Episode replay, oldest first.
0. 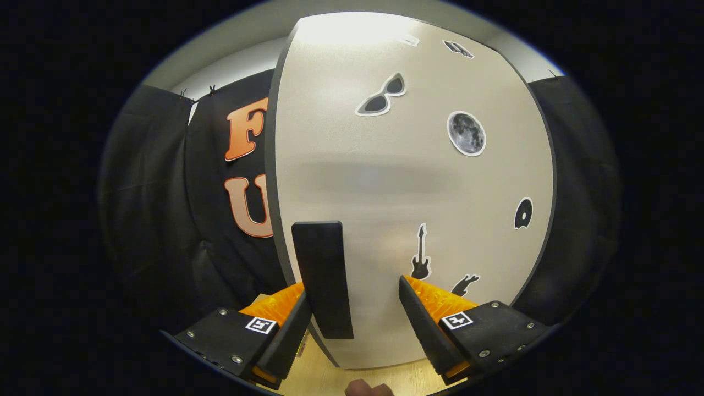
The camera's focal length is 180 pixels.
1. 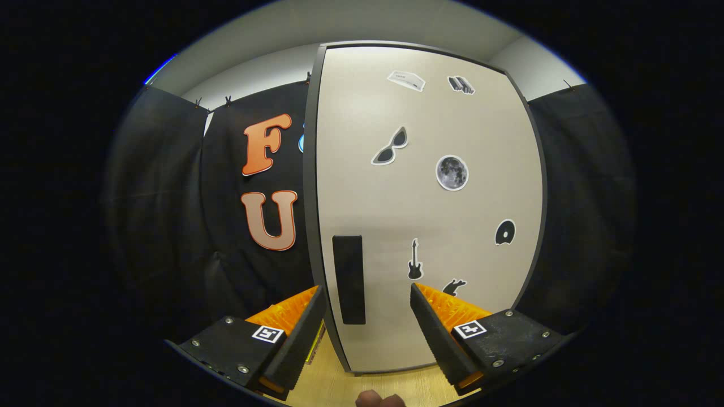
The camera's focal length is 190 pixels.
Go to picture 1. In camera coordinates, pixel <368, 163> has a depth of 224 mm.
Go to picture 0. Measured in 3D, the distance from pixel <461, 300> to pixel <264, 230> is 657 mm.
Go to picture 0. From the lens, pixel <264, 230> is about 599 mm away.
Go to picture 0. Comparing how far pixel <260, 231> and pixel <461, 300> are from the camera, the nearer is pixel <461, 300>.
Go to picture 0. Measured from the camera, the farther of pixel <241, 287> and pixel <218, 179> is pixel <241, 287>.
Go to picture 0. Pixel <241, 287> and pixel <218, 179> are 605 mm apart.
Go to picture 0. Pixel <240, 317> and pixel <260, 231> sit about 614 mm from each other.
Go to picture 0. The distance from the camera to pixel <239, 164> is 561 mm.
